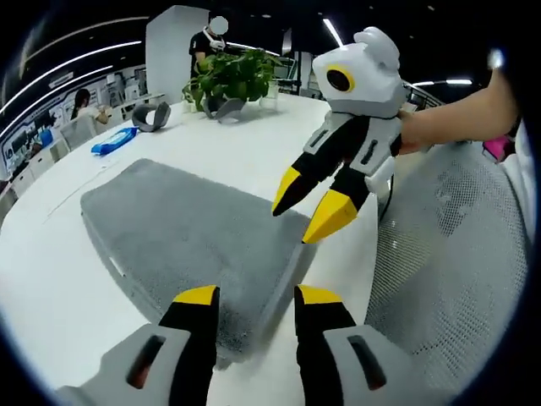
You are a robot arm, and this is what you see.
Work out how far the grey towel at column 183, row 233 is from the camera's viewpoint. In mm, please. Use a full sentence. Answer: As far as I can tell, the grey towel at column 183, row 233 is 198 mm from the camera.
Is it more than 90 mm from the camera to the spot at pixel column 139, row 245? Answer: Yes
Pick the farther one: the spot at pixel column 136, row 130 or the spot at pixel column 388, row 262. Use a full sentence. Answer: Comparing the spot at pixel column 388, row 262 and the spot at pixel column 136, row 130, the more distant object is the spot at pixel column 136, row 130.
In terms of distance to the camera, which is greater: the spot at pixel column 205, row 90 or the spot at pixel column 261, row 268? Use a full sentence. Answer: When the spot at pixel column 205, row 90 and the spot at pixel column 261, row 268 are compared by camera distance, the farther is the spot at pixel column 205, row 90.
I want the one farther from the camera, the spot at pixel column 385, row 194 or the spot at pixel column 302, row 220. Use a full sentence. Answer: Measured from the camera, the farther of the spot at pixel column 385, row 194 and the spot at pixel column 302, row 220 is the spot at pixel column 385, row 194.
What is the Euclidean distance between the spot at pixel column 302, row 220 and the spot at pixel column 205, row 90 (mm)? Use a full sentence. Answer: The 3D distance between the spot at pixel column 302, row 220 and the spot at pixel column 205, row 90 comes to 616 mm.
Kindly provide the distance between the grey towel at column 183, row 233 and the spot at pixel column 136, row 130. In mm, please. Use a full sentence. Answer: The distance of the grey towel at column 183, row 233 from the spot at pixel column 136, row 130 is about 564 mm.
